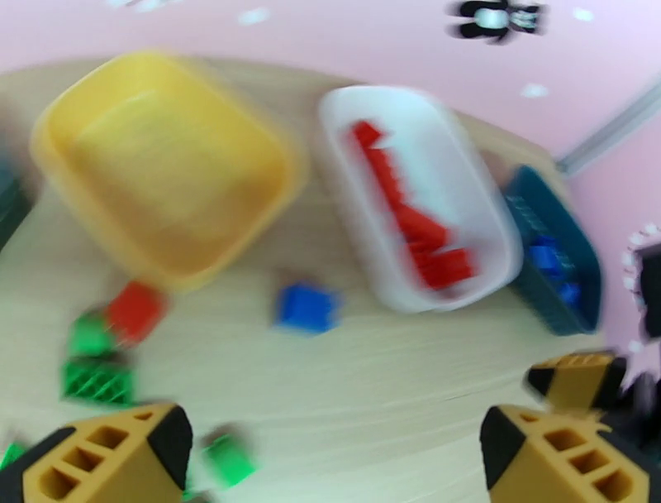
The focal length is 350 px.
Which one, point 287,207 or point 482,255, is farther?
point 482,255

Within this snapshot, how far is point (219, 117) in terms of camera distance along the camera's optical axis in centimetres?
29.6

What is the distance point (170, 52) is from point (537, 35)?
0.51 m

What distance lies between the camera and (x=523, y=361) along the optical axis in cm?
37.4

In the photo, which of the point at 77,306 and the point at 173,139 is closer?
the point at 77,306

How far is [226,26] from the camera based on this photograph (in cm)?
33.2

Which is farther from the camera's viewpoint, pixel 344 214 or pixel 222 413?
pixel 344 214

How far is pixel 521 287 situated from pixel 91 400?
1.530ft

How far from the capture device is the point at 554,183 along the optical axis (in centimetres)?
56.0

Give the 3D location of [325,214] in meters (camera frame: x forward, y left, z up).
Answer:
(0.344, 0.007, 0.044)

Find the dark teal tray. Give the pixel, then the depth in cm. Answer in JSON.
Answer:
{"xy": [578, 249], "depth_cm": 44.2}

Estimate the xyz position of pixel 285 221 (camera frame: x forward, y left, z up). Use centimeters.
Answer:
(32.5, 4.5, 3.6)

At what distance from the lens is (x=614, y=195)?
0.52 metres

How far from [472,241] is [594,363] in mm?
237

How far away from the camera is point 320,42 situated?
0.38m

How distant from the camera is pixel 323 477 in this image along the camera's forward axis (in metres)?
0.25

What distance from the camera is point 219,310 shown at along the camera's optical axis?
0.28 metres

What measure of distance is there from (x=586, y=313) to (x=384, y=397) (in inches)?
13.73
